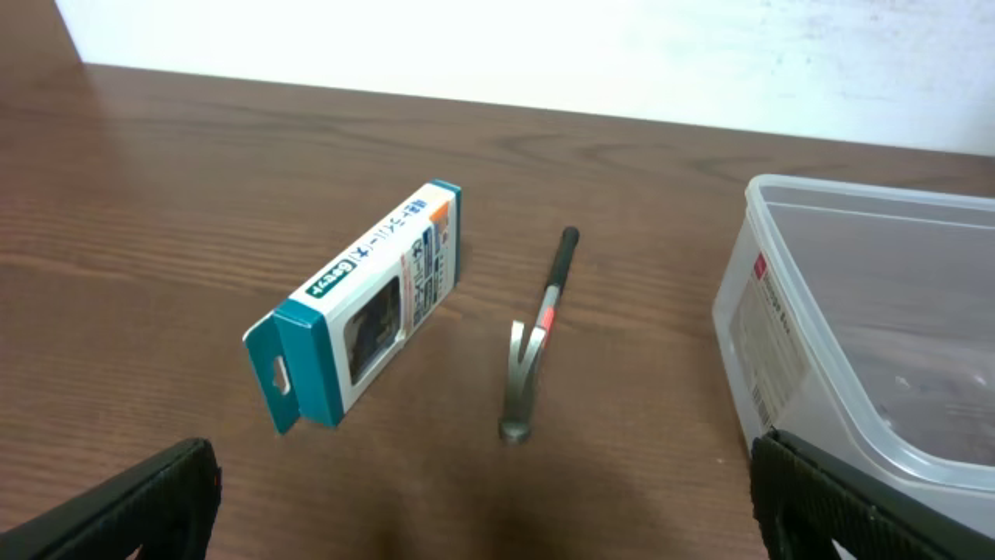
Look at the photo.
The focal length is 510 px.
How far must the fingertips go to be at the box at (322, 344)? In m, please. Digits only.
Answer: 0.151
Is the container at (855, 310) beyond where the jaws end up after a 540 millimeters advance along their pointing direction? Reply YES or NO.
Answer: NO
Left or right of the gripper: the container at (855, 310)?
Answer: right
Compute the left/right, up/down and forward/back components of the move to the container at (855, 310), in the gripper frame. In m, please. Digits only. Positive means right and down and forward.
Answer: 0.237, 0.092, 0.222
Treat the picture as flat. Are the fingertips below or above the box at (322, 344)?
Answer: below
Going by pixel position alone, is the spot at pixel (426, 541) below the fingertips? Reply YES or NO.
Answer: YES
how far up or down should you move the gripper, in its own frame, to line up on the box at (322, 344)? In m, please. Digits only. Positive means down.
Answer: 0.051
